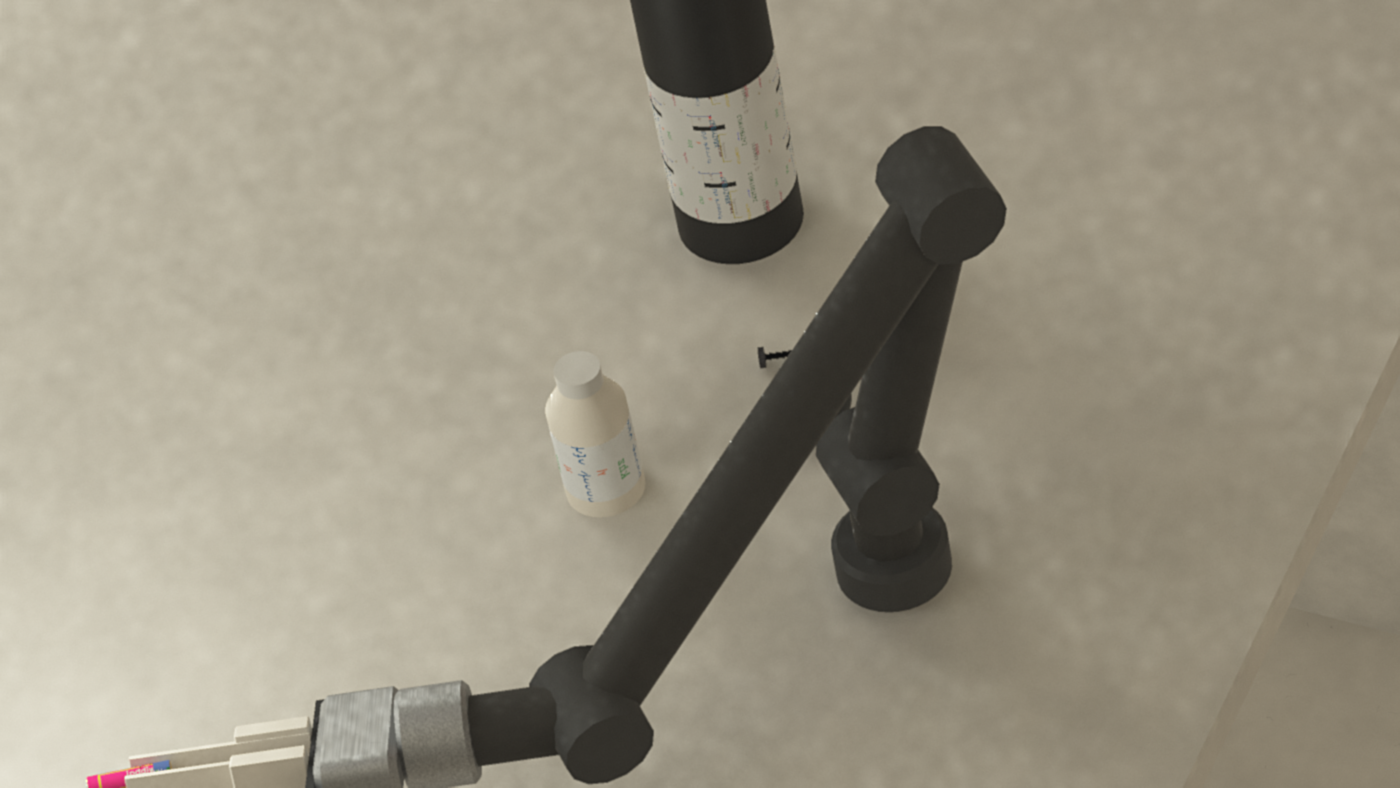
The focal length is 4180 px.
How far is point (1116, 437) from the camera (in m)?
2.70
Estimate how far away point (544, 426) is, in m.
2.78
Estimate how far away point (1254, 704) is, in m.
3.58
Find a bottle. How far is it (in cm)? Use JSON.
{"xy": [593, 438], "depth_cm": 266.2}
